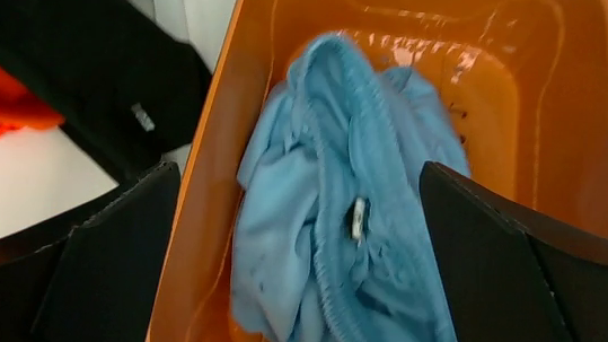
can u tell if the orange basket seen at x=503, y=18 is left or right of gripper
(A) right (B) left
A
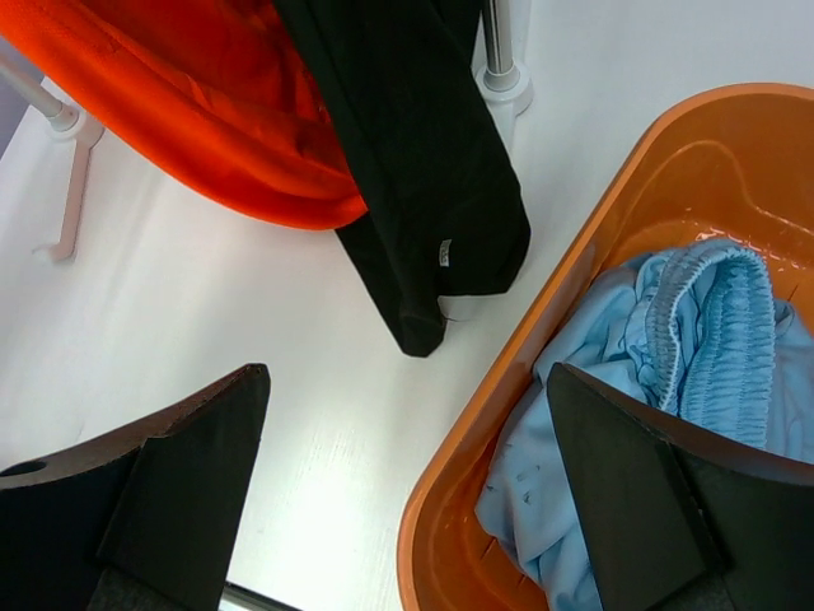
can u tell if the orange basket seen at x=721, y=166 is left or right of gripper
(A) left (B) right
B
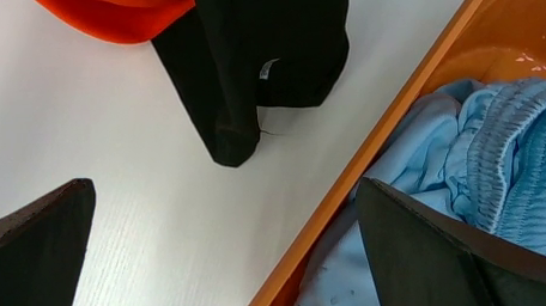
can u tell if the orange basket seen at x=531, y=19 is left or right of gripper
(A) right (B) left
A
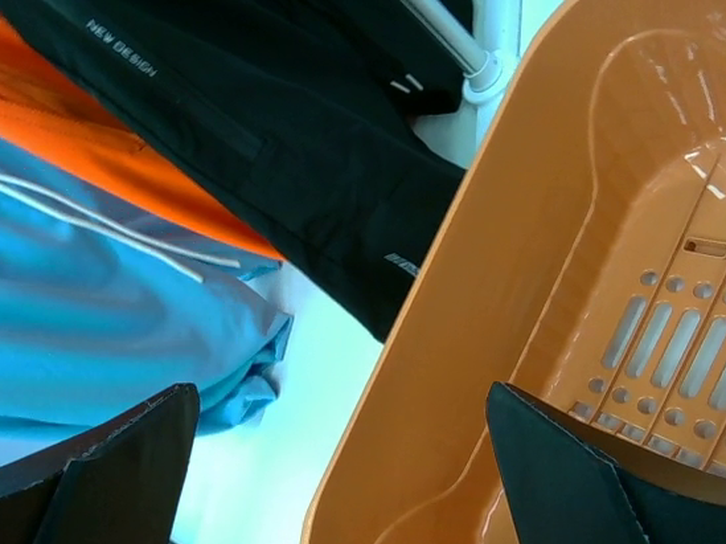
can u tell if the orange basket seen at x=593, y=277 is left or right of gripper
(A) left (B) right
B
